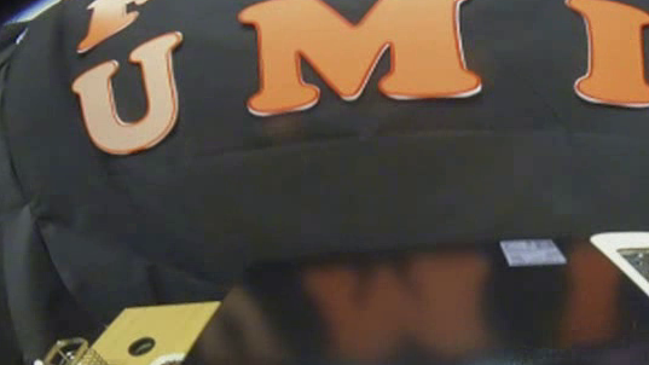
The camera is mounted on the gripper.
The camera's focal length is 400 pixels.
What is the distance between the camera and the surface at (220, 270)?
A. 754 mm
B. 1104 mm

A

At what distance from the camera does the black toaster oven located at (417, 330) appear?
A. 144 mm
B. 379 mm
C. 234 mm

C

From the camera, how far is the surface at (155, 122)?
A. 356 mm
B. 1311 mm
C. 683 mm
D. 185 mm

C

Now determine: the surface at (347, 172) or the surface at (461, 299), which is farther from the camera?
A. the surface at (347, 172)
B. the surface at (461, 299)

A

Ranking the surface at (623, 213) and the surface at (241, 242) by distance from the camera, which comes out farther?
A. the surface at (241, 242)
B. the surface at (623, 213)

A

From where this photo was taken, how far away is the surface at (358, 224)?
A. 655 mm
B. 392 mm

A

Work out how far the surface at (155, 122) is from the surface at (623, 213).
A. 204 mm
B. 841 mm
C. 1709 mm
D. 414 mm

B

